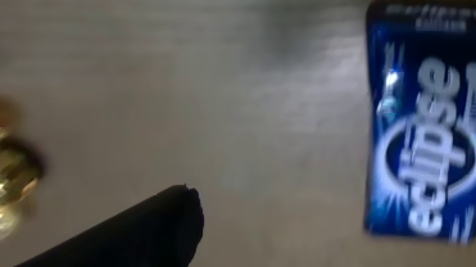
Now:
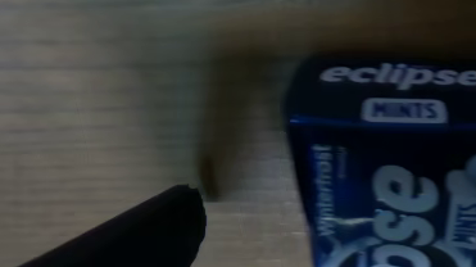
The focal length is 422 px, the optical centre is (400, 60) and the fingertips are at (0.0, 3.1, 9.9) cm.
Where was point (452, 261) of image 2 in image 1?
[468, 136]
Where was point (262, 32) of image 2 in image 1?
out of view
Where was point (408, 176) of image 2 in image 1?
[442, 66]
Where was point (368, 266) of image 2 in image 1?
[411, 139]
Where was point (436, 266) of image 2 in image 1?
[456, 140]
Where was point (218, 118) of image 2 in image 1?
[314, 42]
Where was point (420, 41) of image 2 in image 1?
out of view
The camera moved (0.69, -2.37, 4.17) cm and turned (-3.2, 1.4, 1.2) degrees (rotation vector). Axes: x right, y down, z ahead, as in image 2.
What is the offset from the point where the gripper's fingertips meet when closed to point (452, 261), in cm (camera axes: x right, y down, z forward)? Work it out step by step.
Match in image 1: (468, 136)
Lens distortion: small
With the camera's turn undone = (468, 136) rotated by (3.2, -1.4, -1.2) degrees = (458, 110)
Shift in y = 110 − 261 = -151 px
Pixels from centre = 110 − 60 = 50 px
Depth = (focal length × move down − pixels from centre × move ahead) ÷ shift = (422 × (-2.37) − 50 × 4.17) ÷ (-151) = (-1000.14 − 208.5) ÷ (-151) = -1208.64 ÷ (-151) = 8.0 cm
Right of the camera = (x − centre x) × depth ÷ focal length = (452 − 400) × 8.0 ÷ 422 = 1.0 cm
Down from the camera = (y − centre y) × depth ÷ focal length = (261 − 60) × 8.0 ÷ 422 = 3.8 cm
Offset = (right, down, depth) − fingertips = (1.0, 3.8, 8.0) − (0.0, 3.1, 9.9) = (1.0, 0.7, -1.9) cm
Between the fingers? yes
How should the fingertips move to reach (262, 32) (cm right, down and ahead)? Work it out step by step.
Match in image 1: out of view, so can't triangulate
Depth by eye ≈ 8.2 cm
Right of the camera = (x − centre x) × depth ÷ focal length = (262 − 400) × 8.2 ÷ 422 = -2.7 cm
Down from the camera = (y − centre y) × depth ÷ focal length = (32 − 60) × 8.2 ÷ 422 = -0.5 cm
Offset = (right, down, depth) − fingertips = (-2.7, -0.5, 8.2) − (0.0, 3.1, 9.9) = (-2.7, -3.6, -1.7) cm
Between the fingers? no
